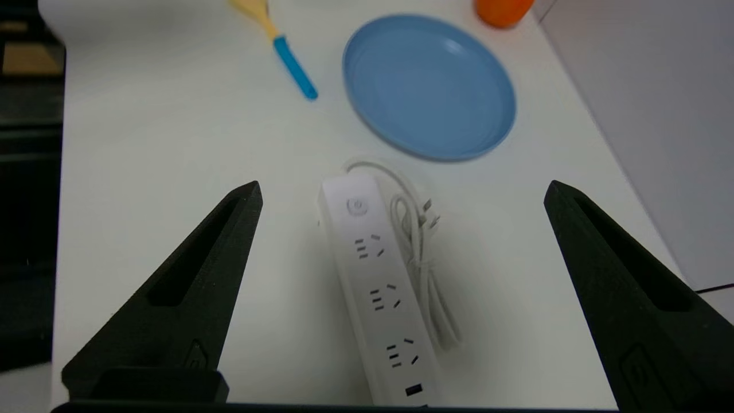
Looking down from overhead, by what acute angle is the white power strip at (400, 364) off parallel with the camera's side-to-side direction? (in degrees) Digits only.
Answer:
73
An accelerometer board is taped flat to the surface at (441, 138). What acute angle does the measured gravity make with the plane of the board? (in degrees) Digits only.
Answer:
85
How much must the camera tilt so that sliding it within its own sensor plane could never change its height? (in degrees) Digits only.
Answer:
29
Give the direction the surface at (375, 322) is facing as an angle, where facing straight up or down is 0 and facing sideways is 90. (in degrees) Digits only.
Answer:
2
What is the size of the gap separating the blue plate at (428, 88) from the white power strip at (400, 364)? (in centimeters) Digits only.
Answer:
6.4
